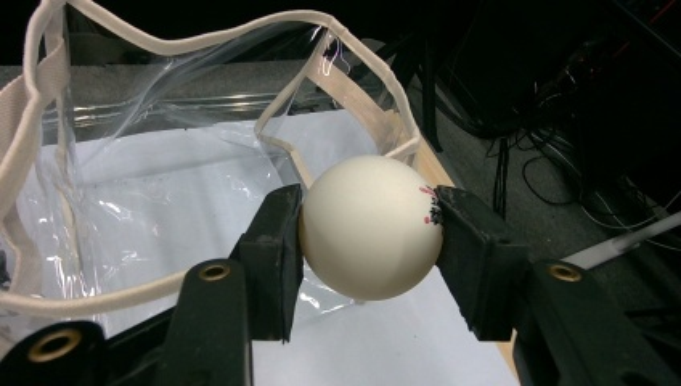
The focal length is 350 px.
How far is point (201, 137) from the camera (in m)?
0.42
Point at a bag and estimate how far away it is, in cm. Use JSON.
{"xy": [159, 129], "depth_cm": 41.2}
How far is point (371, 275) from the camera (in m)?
0.09
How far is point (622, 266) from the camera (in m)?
1.36
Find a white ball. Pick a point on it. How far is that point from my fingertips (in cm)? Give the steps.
Where the fingertips would meet: pixel (367, 212), depth ≈ 11.2 cm
White ball: pixel (370, 234), depth ≈ 8.4 cm
Ahead = object depth - fingertip depth = 8.4 - 11.2 = -2.8 cm
Right of the fingertips ≈ -0.2 cm
Down from the fingertips ≈ 0.3 cm
Total distance = √(ahead² + right² + down²) = √((-2.8)² + (-0.2)² + 0.3²) = 2.8 cm
